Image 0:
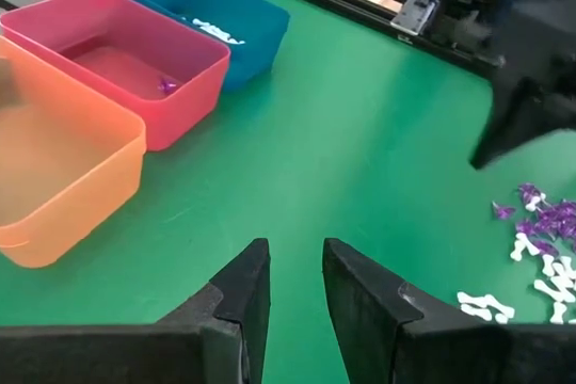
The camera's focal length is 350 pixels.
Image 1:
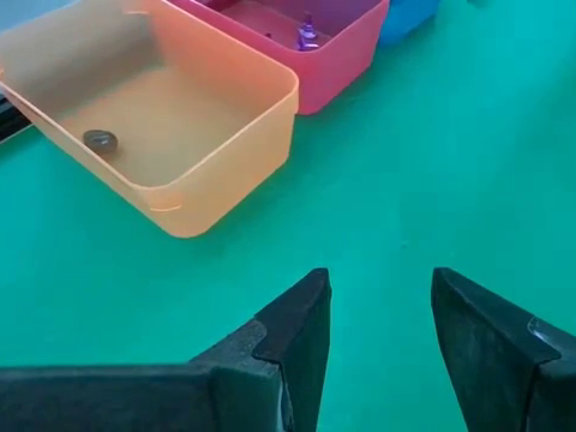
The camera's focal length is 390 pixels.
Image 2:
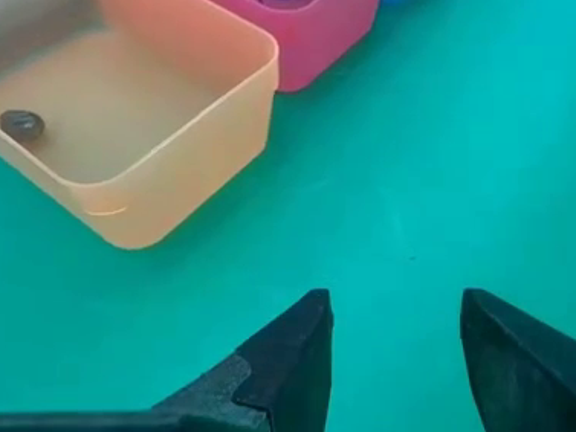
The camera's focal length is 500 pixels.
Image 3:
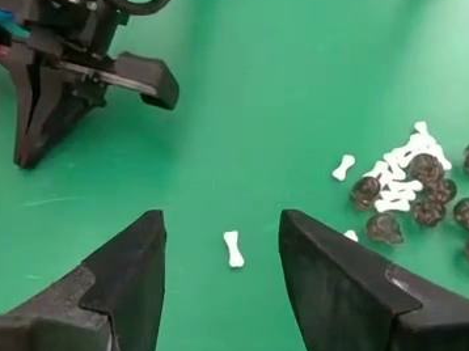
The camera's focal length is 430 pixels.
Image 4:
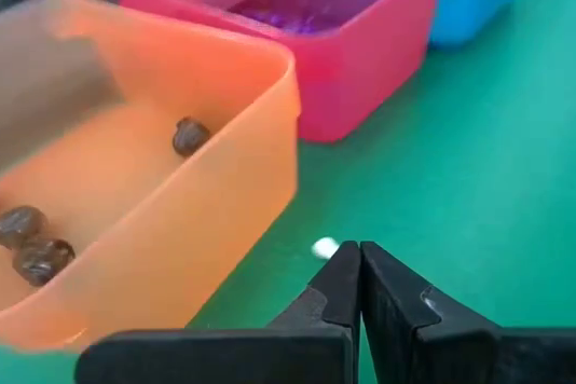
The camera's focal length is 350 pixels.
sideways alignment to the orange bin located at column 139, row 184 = left 137mm
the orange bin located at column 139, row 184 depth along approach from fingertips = 126mm
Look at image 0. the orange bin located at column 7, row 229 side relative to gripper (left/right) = left
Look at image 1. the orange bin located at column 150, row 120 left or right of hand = left
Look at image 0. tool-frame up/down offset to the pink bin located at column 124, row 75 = up 50mm
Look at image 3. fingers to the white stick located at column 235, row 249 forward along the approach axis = 139mm
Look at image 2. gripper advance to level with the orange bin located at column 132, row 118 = 217mm
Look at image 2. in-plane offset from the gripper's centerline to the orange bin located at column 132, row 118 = left 148mm, up 14mm
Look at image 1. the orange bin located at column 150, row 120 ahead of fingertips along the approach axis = 230mm
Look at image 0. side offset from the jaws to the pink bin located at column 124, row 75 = left 180mm
